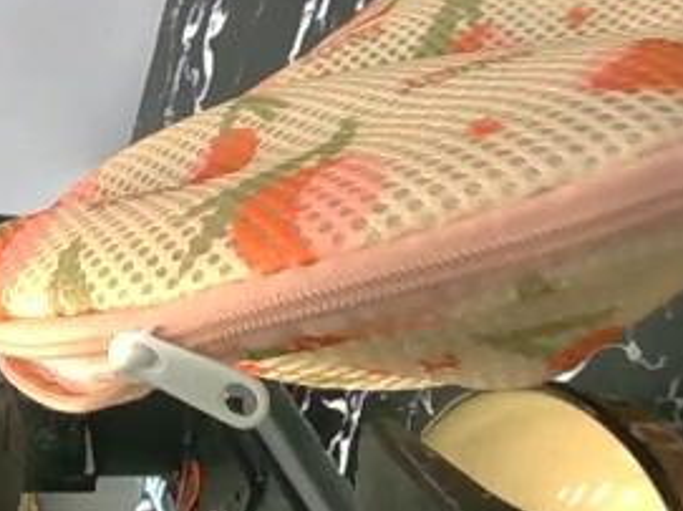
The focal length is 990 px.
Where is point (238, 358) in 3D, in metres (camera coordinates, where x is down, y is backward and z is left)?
(0.015, -0.146, 0.016)

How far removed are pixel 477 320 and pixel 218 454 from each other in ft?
1.469

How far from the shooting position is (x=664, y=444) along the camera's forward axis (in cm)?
26.8

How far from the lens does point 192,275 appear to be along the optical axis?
14.2 centimetres

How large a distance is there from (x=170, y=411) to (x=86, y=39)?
34.8 centimetres

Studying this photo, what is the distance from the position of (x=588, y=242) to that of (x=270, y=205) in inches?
1.81

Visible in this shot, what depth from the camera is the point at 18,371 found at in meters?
0.169

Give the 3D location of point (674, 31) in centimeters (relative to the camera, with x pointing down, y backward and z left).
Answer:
(-4.9, -23.3, -7.2)

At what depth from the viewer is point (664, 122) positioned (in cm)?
15.1

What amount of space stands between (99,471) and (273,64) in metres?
0.263

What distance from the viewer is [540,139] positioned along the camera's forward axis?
151 mm

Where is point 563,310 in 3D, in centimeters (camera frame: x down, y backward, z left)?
(0.9, -16.1, -3.4)

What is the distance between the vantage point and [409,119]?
164mm

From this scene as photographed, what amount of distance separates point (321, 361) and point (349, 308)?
13mm

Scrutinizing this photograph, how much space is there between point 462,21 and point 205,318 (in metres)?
0.133

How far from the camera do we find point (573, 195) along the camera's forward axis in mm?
146

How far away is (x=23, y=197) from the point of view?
2.744 feet

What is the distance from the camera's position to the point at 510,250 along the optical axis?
146 millimetres
